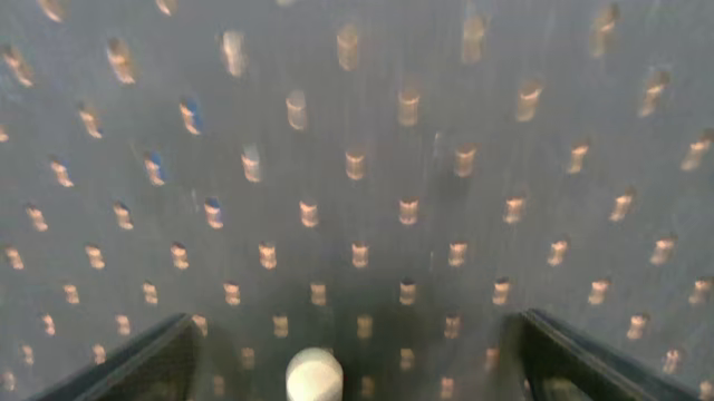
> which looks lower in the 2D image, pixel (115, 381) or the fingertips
In the 2D image, pixel (115, 381) appears lower than the fingertips.
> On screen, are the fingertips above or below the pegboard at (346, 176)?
In the photo, the fingertips are below the pegboard at (346, 176).
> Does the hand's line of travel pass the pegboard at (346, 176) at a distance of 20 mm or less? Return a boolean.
false
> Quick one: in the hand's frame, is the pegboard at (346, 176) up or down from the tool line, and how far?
The TCP, moving up or down in the gripper's frame to center on the pegboard at (346, 176), needs to go 0.039 m up.
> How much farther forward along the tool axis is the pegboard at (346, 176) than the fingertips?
The gripper's remaining advance to be level with the pegboard at (346, 176) is 0.015 m.
